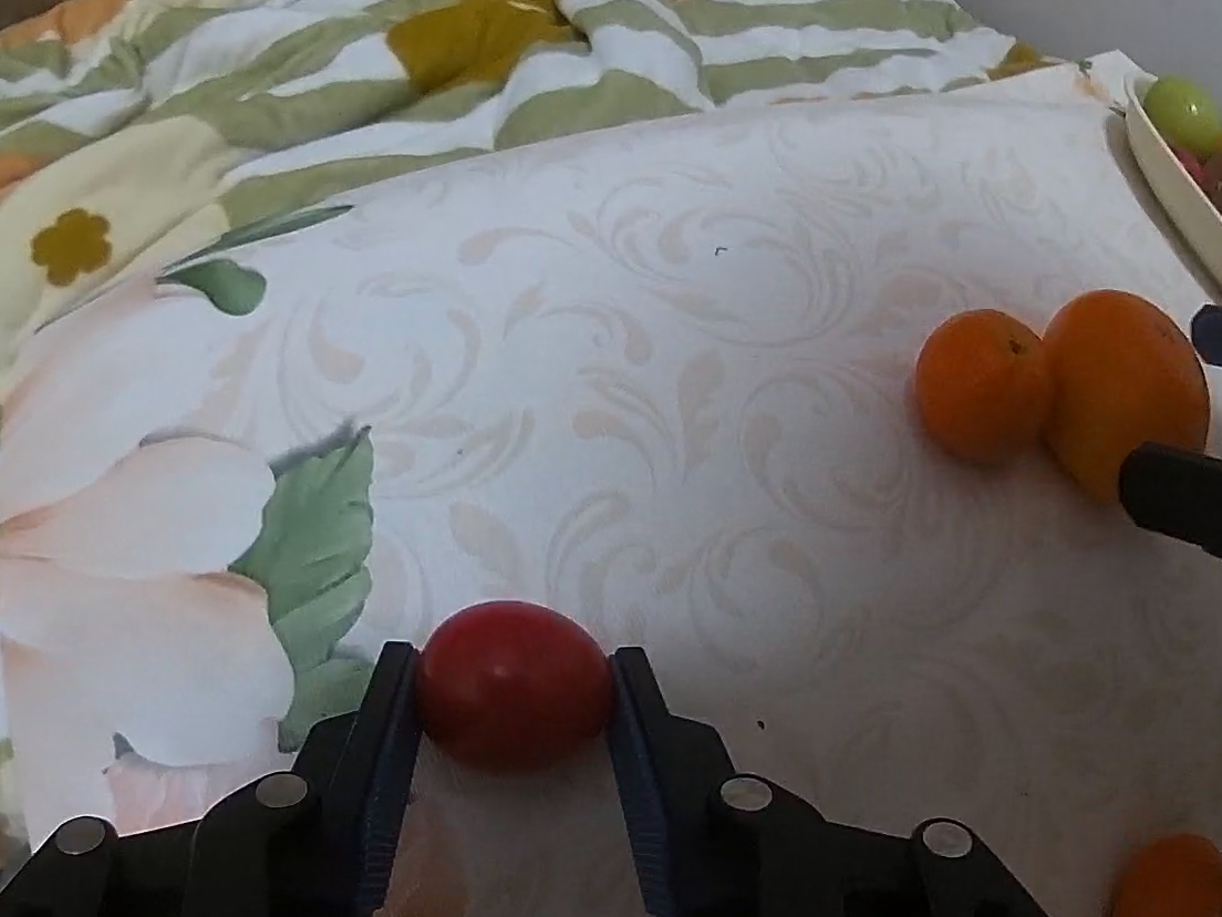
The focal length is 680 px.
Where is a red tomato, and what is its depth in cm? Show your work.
Position in the image: (510, 680)
Endpoints: (416, 686), (610, 686)
Size in pixels = 610 − 416 = 194 px
Physical size ≈ 3.1 cm
Distance from the camera = focal length × physical size / size in pixels = 680 × 3.1 / 194 = 10.9 cm
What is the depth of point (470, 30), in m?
0.48
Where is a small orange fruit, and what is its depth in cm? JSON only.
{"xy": [984, 390], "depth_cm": 12.3}
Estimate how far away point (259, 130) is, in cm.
45.6
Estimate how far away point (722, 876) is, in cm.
6.4
